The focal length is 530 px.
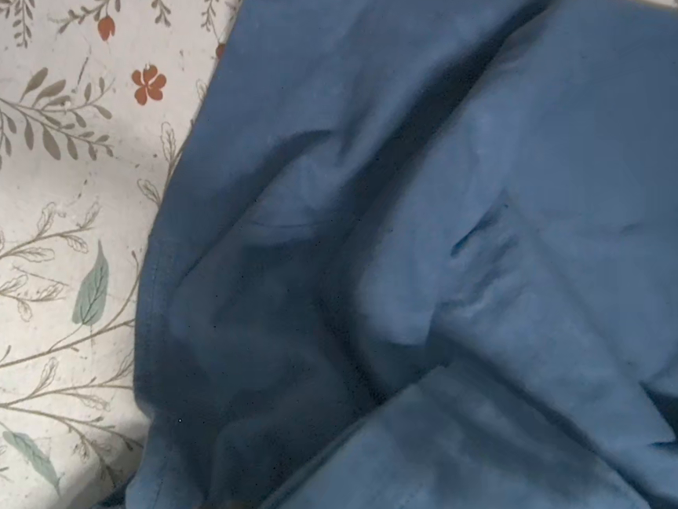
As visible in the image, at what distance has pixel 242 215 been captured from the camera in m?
0.230

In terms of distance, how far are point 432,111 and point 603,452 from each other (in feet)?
0.493

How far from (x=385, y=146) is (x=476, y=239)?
57mm

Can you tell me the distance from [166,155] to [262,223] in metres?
0.053

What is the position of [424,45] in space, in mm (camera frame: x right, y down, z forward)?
(36, -88, 250)

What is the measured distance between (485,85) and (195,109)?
0.124 meters

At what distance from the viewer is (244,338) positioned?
21.3cm

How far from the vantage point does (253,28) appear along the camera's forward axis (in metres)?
0.237

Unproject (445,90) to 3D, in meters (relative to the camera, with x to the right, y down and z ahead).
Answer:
(0.045, -0.069, 0.253)

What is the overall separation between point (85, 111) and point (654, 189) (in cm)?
27.4

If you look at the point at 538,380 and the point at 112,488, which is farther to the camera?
the point at 538,380

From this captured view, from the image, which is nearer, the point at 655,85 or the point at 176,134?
the point at 176,134

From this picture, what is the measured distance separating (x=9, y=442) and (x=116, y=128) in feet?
0.452

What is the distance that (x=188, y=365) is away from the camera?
0.214 m

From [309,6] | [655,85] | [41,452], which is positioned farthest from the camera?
[655,85]

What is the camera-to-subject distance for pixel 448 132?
0.750ft

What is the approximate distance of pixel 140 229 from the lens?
0.225m

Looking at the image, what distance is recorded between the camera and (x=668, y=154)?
300mm

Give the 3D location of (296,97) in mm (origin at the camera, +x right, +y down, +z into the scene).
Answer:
(-21, -69, 246)

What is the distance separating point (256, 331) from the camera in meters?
0.215

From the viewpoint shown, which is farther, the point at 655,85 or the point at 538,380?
the point at 655,85

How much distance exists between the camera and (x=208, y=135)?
23.4cm

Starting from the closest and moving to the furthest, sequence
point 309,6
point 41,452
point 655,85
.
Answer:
point 41,452, point 309,6, point 655,85
